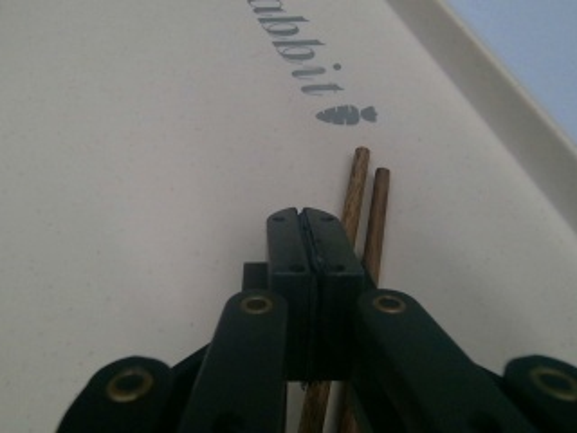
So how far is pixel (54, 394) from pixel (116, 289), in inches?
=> 1.2 inches
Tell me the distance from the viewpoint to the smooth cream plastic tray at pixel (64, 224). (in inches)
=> 4.6 inches
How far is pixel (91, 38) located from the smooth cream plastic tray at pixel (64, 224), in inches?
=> 3.0 inches
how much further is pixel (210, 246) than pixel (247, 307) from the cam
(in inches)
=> 1.7 inches
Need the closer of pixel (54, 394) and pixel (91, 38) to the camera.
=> Pixel (54, 394)
